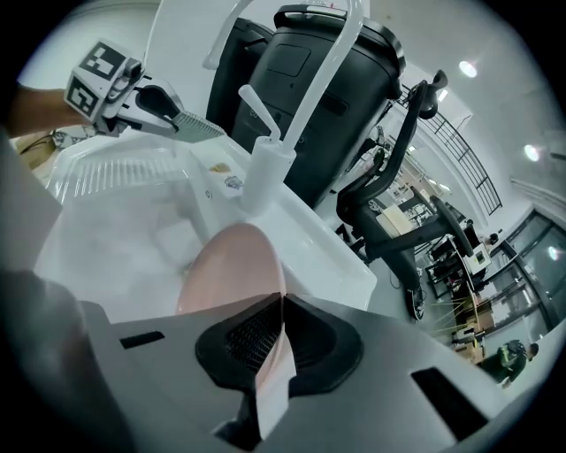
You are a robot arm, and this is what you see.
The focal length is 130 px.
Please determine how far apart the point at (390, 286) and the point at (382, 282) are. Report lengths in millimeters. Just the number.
137
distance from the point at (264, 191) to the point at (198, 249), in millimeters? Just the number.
233
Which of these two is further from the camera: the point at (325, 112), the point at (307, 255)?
point at (325, 112)
